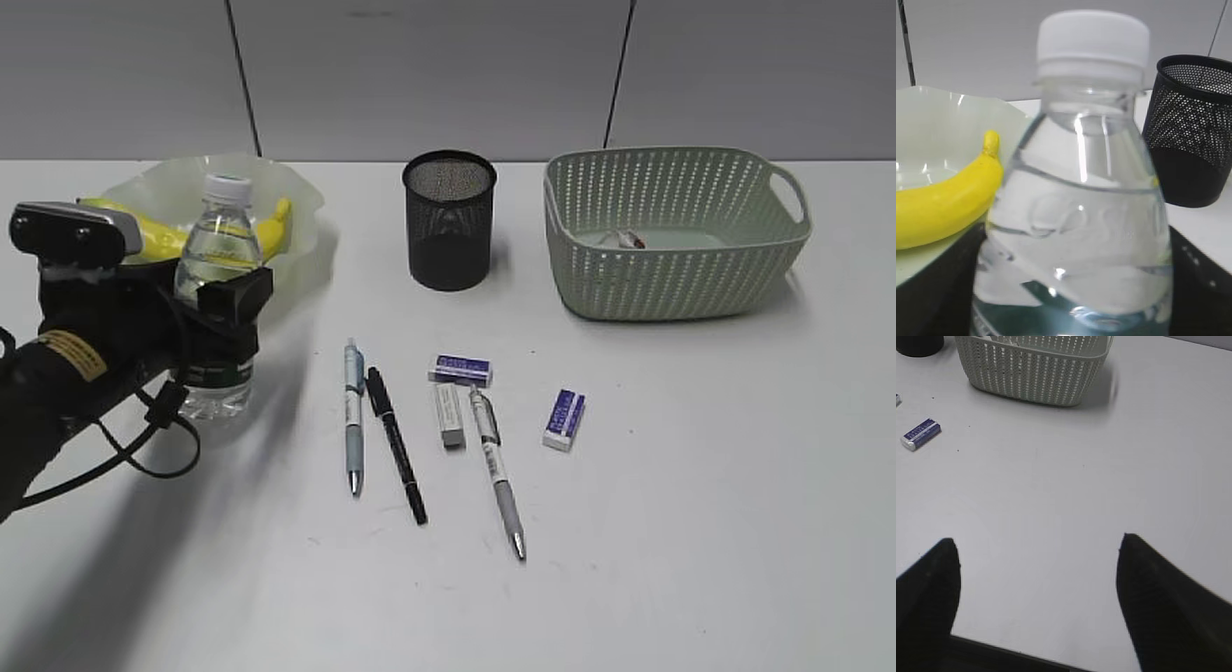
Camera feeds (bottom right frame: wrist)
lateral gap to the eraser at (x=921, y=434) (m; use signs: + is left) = 0.14
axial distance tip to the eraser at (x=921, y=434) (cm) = 32
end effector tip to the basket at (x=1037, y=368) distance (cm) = 36
